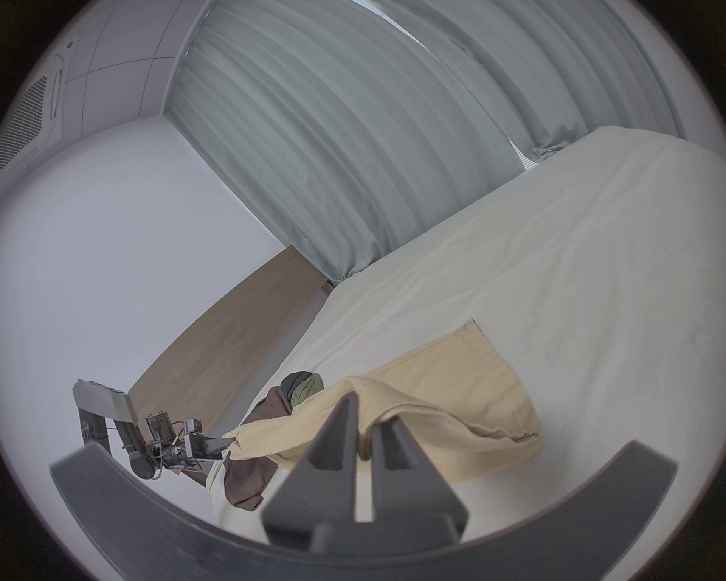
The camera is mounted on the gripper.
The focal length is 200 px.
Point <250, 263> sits 120.7cm from the camera.
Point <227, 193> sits 126.4cm from the camera.
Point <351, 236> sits 125.8cm from the camera.
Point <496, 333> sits 28.4cm from the camera.
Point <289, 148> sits 101.3cm from the camera.
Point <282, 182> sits 116.4cm from the camera.
